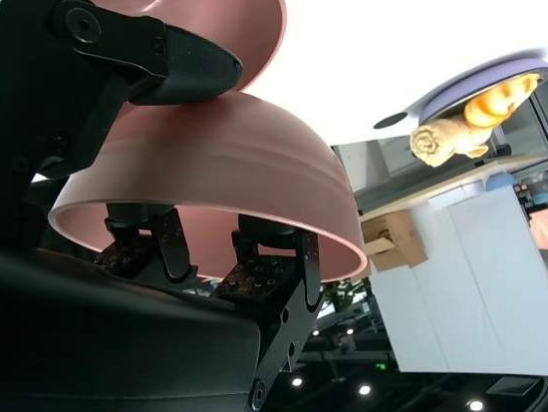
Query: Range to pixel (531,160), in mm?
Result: about 1657 millimeters
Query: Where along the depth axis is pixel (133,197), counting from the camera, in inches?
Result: about 4.2 inches
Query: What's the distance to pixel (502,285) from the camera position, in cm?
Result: about 188.6 centimeters
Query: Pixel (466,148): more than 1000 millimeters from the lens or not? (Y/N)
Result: N
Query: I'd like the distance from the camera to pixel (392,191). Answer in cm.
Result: about 186.2 centimeters
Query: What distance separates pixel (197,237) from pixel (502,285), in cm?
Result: about 205.5 centimeters
